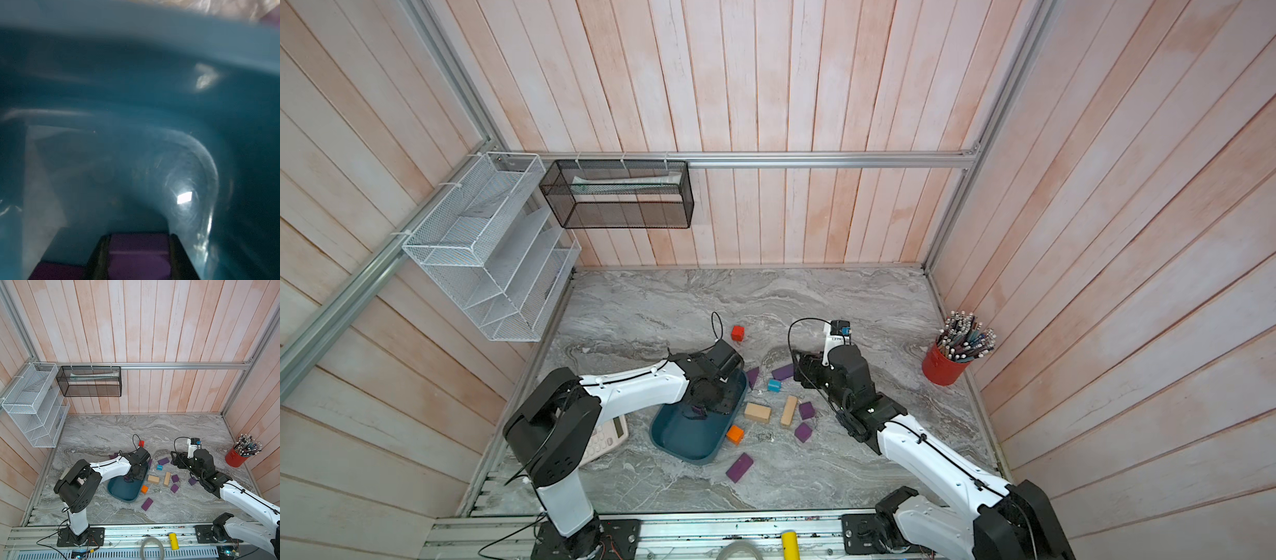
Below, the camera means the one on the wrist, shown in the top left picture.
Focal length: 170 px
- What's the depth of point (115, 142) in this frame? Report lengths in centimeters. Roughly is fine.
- 9 centimeters or so.
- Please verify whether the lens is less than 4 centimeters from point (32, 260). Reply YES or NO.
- NO
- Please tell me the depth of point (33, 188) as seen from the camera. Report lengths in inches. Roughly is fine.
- 4 inches.
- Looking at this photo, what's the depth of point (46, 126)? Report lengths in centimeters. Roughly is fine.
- 9 centimeters.
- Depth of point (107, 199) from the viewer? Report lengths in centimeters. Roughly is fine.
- Somewhere near 9 centimeters.
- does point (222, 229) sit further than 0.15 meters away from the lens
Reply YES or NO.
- NO
